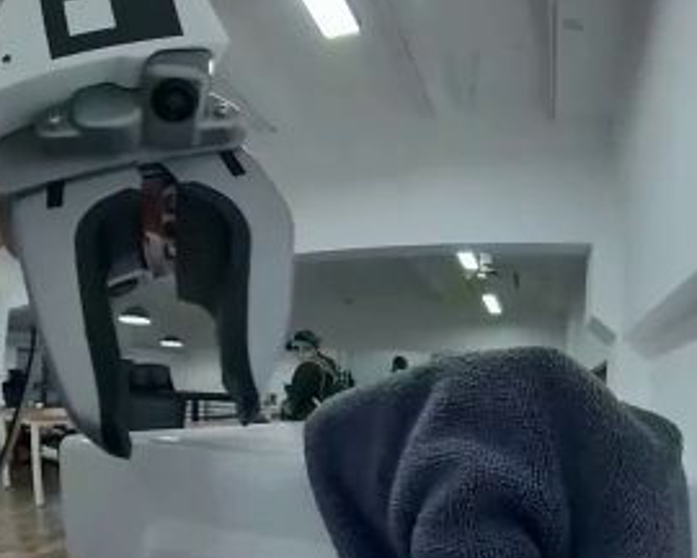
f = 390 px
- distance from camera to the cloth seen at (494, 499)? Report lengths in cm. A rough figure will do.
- 8 cm
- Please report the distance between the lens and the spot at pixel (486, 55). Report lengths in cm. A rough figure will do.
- 259 cm
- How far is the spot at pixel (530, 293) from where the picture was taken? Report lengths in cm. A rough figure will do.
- 427 cm
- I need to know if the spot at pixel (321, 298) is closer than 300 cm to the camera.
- no
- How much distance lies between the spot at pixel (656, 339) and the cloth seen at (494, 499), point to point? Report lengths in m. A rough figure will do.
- 2.29 m
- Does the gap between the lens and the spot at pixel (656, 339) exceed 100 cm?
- yes
